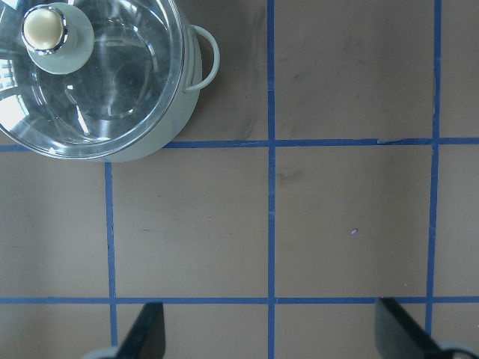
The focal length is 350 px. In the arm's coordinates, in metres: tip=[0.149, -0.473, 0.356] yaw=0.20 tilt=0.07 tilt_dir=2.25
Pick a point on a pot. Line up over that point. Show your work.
Pot: at (73, 89)
Spot straight below the gripper: (258, 212)
Error right in the image ≈ -0.225 m
Error up in the image ≈ 0.166 m
Image right, in the arm's axes = (cos(yaw), sin(yaw)) = (cos(0.20), sin(0.20)) = (0.980, 0.199)
Image up, in the arm's axes = (-sin(yaw), cos(yaw)) = (-0.199, 0.980)
Move = error right × image right + error up × image up = -0.225 × (0.980, 0.199) + 0.166 × (-0.199, 0.980) = (-0.254, 0.118) m
New position = tip + move = (0.149, -0.473) + (-0.254, 0.118) = (-0.105, -0.355) m
Distance to move = √((-0.254)² + 0.118²) = 0.280 m
Lined up to begin with (within 0.02 m)? 0.280 ≥ 0.02, so no
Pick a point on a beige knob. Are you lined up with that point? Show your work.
Beige knob: at (42, 25)
Spot straight below the gripper: (258, 212)
Error right in the image ≈ -0.193 m
Error up in the image ≈ 0.196 m
Image right, in the arm's axes = (cos(yaw), sin(yaw)) = (cos(0.20), sin(0.20)) = (0.980, 0.199)
Image up, in the arm's axes = (-sin(yaw), cos(yaw)) = (-0.199, 0.980)
Move = error right × image right + error up × image up = -0.193 × (0.980, 0.199) + 0.196 × (-0.199, 0.980) = (-0.228, 0.154) m
New position = tip + move = (0.149, -0.473) + (-0.228, 0.154) = (-0.079, -0.319) m
Distance to move = √((-0.228)² + 0.154²) = 0.275 m
Lined up (within 0.02 m)? 0.275 ≥ 0.02, so no
